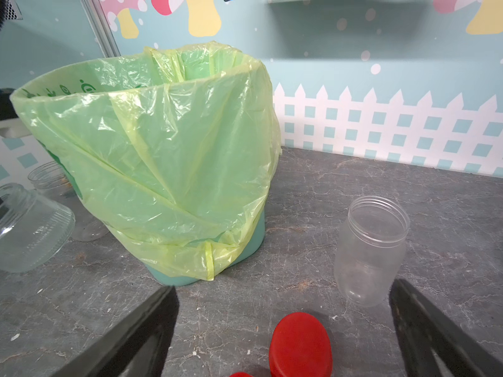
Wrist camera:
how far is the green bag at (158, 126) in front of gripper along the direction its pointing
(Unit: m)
Approximately 0.10 meters
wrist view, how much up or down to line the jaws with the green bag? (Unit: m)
Up 0.05 meters
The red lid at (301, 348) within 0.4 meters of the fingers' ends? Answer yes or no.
Yes
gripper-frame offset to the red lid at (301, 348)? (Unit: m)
Right 0.02 meters, down 0.16 meters, forward 0.07 meters
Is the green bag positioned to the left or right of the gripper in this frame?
Left
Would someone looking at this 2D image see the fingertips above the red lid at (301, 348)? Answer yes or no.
Yes
